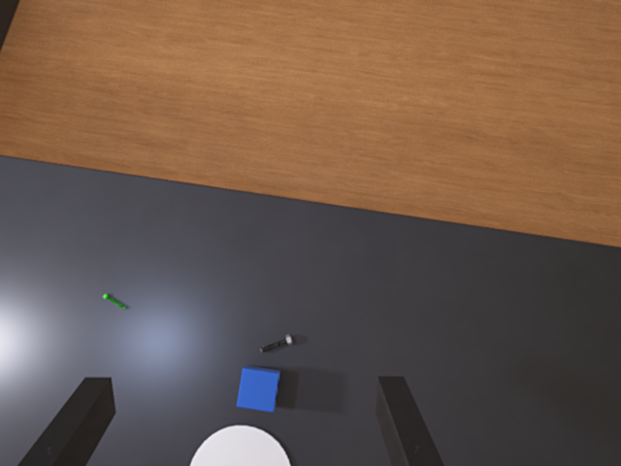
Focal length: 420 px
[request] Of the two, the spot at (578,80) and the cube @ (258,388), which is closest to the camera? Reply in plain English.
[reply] For the spot at (578,80) versus the cube @ (258,388), closer to the camera is the cube @ (258,388).
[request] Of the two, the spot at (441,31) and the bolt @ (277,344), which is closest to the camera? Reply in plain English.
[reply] For the spot at (441,31) versus the bolt @ (277,344), closer to the camera is the bolt @ (277,344).
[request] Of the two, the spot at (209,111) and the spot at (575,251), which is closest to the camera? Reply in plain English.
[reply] For the spot at (209,111) versus the spot at (575,251), closer to the camera is the spot at (575,251).
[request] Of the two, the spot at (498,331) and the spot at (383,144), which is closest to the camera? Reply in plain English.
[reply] For the spot at (498,331) versus the spot at (383,144), closer to the camera is the spot at (498,331).
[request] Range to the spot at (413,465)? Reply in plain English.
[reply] The spot at (413,465) has a depth from the camera of 4.1 in.
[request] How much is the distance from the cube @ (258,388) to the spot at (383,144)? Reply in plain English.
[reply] The cube @ (258,388) and the spot at (383,144) sit about 37.9 in from each other.
